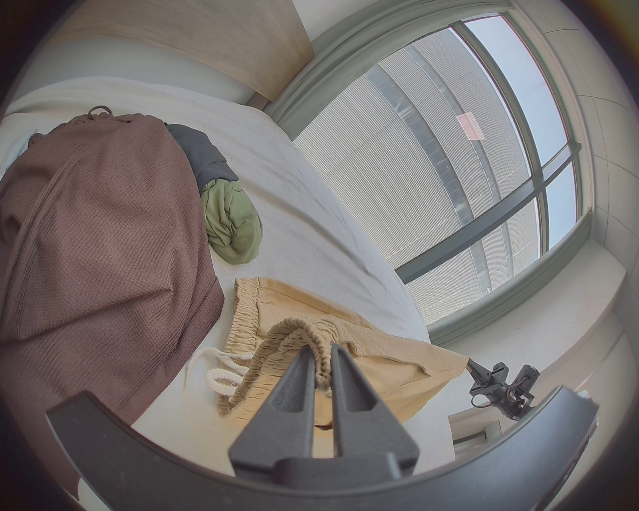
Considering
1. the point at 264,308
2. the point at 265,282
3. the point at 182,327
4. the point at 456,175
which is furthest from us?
the point at 456,175

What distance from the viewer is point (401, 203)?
3.853 ft

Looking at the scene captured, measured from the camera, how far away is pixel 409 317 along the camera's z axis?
87.6cm

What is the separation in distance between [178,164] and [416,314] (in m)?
1.39

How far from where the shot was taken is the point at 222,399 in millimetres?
113

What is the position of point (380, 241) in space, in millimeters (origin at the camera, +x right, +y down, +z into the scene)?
(489, -120, 1358)

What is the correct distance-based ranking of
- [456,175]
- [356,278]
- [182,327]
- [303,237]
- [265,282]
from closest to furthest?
[182,327]
[265,282]
[303,237]
[356,278]
[456,175]

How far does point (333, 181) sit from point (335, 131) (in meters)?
0.34

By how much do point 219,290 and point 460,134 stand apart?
1.53 meters

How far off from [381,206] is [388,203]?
2.16 inches

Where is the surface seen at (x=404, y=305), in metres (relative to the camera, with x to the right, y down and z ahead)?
(0.478, 0.281, 0.904)

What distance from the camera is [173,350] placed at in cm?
11.1

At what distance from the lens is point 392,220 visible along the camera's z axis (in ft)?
4.11

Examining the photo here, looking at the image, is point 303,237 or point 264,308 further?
point 303,237

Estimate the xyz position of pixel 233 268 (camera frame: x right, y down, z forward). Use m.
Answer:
(-0.116, 0.016, 0.218)

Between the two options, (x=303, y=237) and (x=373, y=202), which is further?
(x=373, y=202)

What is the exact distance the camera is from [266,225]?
32.0cm

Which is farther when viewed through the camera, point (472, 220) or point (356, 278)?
point (472, 220)

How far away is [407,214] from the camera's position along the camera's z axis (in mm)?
1212

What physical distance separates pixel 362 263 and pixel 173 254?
0.59 m

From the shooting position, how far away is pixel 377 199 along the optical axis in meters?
1.19

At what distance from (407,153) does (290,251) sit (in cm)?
114.2

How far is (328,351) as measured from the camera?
0.07 metres
